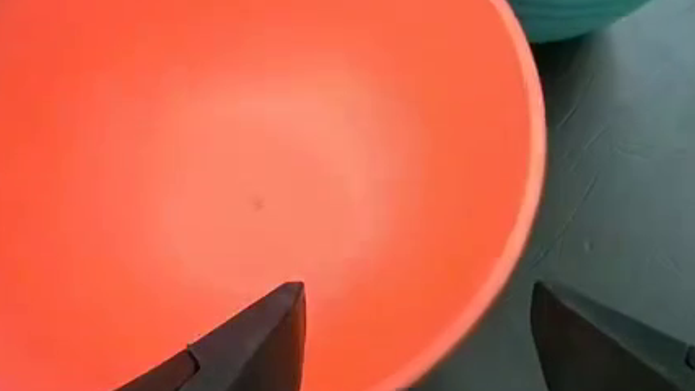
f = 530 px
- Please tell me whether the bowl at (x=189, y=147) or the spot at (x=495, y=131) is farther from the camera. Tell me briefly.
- Looks like the bowl at (x=189, y=147).
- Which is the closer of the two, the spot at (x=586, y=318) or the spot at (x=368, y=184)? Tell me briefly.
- The spot at (x=586, y=318) is closer to the camera.
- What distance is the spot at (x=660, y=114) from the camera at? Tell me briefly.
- The depth is 0.210 m.
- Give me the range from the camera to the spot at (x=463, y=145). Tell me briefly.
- About 0.144 m.
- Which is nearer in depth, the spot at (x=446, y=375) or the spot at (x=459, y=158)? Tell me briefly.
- The spot at (x=459, y=158) is nearer the lens.
